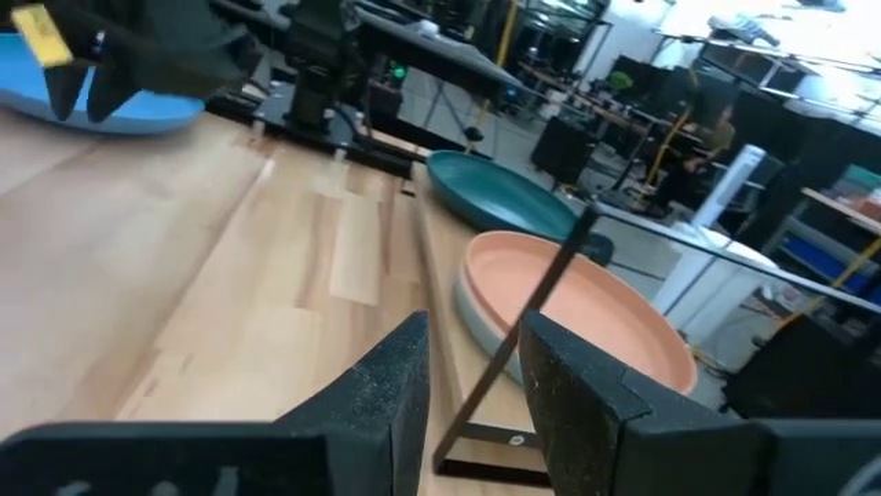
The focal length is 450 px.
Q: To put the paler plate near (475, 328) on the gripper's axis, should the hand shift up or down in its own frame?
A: down
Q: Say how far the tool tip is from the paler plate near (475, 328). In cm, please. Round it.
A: 19cm
